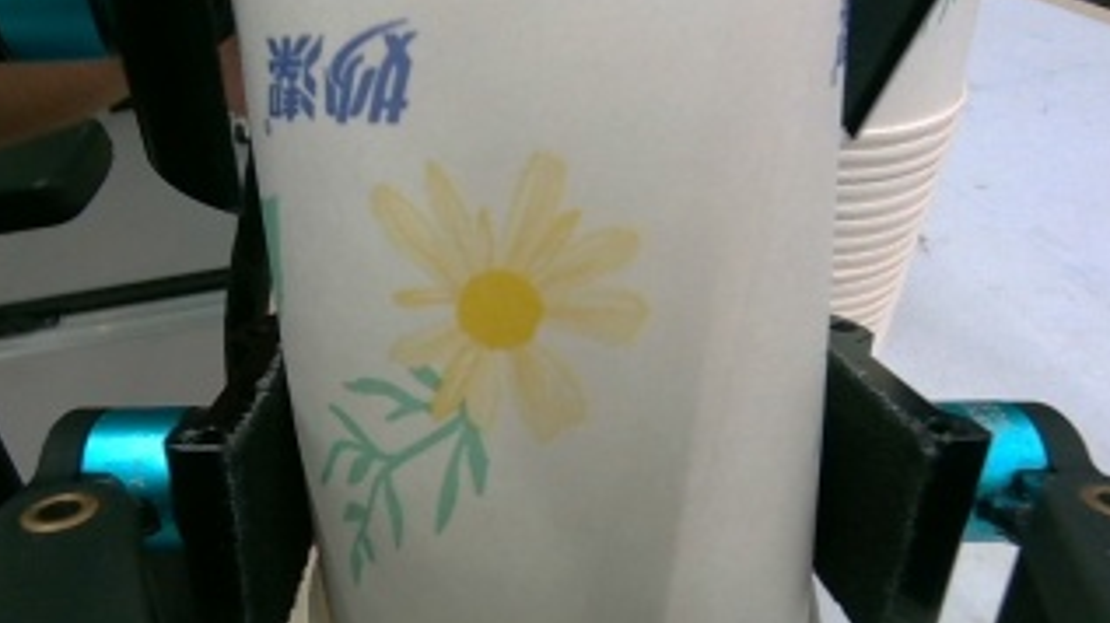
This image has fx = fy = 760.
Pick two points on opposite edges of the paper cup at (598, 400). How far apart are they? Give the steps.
Real size ~ 5.6 cm
Opposite edges: (295, 400), (821, 400)
Size in the image = 821 - 295 = 526 px
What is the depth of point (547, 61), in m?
0.06
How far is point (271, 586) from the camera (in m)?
0.09
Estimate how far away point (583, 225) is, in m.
0.07
